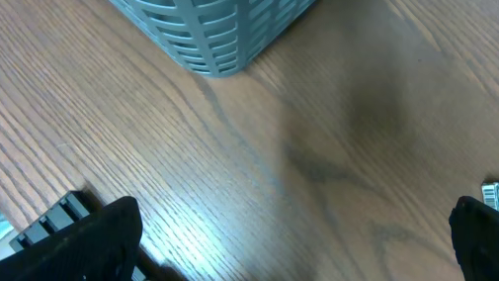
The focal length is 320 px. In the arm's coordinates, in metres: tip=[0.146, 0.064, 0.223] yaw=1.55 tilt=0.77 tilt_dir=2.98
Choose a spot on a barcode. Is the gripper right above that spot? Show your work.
Barcode: pixel (490, 187)
Going straight down, the gripper lands at: (260, 208)
Offset right in the picture ≈ 0.242 m
Offset up in the picture ≈ 0.023 m
Picture right, in the arm's axes = (cos(yaw), sin(yaw)) = (cos(1.55), sin(1.55)) = (0.021, 1.000)
Picture up, in the arm's axes = (-sin(yaw), cos(yaw)) = (-1.000, 0.021)
Move = offset right × picture right + offset up × picture up = 0.242 × (0.021, 1.000) + 0.023 × (-1.000, 0.021) = (-0.018, 0.242) m
New position = tip + move = (0.146, 0.064) + (-0.018, 0.242) = (0.128, 0.306) m
Length of the move = √((-0.018)² + 0.242²) = 0.243 m
Lined up (within 0.02 m)? 0.243 ≥ 0.02, so no
